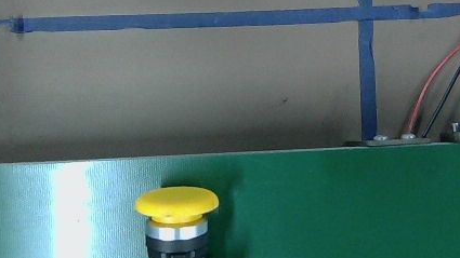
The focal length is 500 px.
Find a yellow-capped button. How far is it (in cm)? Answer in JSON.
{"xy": [174, 205], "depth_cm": 24.0}
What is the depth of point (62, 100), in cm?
33.9
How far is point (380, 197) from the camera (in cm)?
25.6
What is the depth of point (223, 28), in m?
0.34
